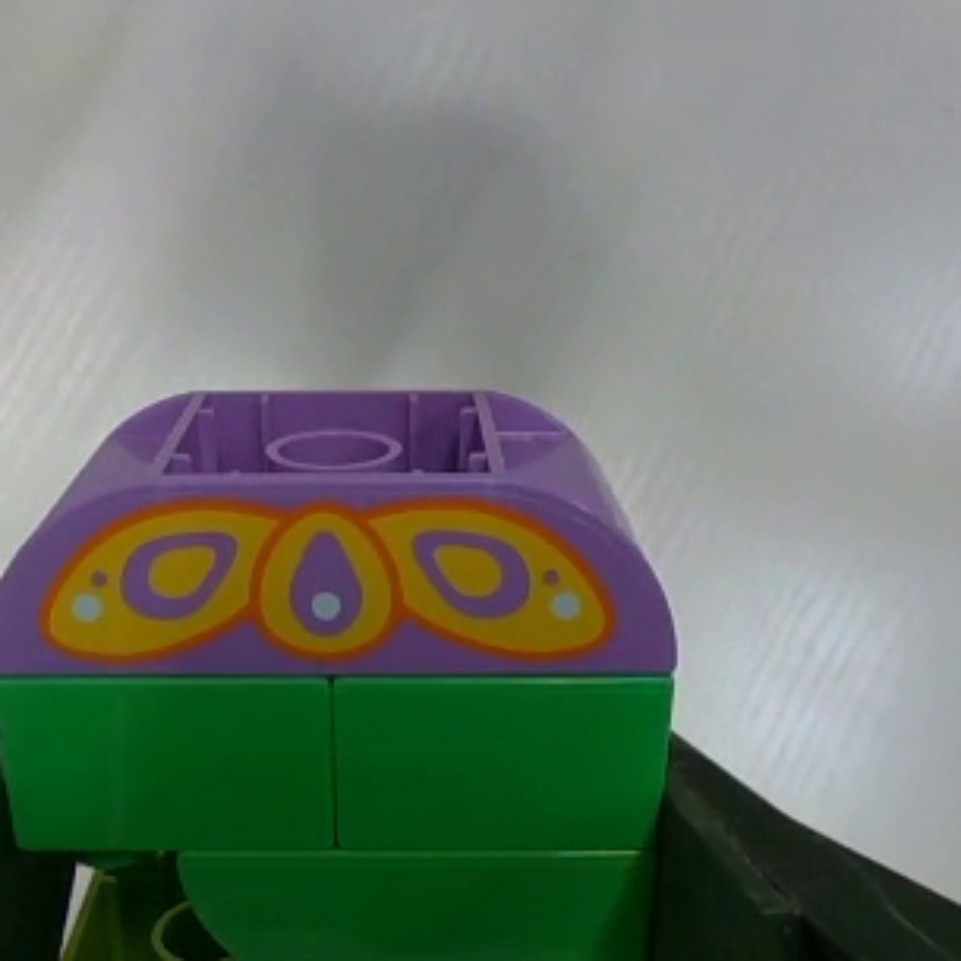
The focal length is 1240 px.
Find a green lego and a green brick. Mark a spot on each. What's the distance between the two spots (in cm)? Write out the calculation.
Green lego: at (367, 927), depth ≈ 12.3 cm
Green brick: at (448, 767), depth ≈ 11.6 cm
Offset in the image plane ≈ 1.9 cm
Depth offset = 12.3 − 11.6 = 0.7 cm
Straight-line distance = √(offset in the image plane² + depth offset²) = √(1.9² + 0.7²) = 2.0 cm
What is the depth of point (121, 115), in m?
0.302
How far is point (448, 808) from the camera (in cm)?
11.8
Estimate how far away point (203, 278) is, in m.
0.301
